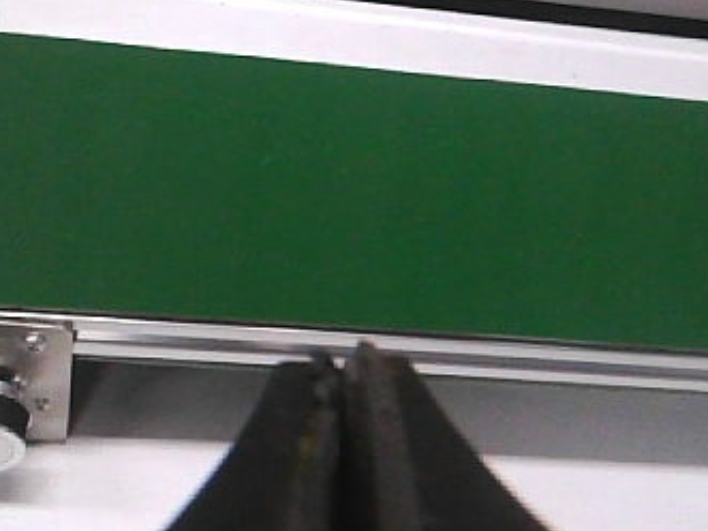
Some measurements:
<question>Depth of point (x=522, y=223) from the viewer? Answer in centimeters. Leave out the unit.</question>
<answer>41.0</answer>
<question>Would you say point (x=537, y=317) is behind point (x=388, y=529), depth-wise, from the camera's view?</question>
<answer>yes</answer>
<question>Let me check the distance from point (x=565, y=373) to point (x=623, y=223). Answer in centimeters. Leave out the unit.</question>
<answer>7.4</answer>
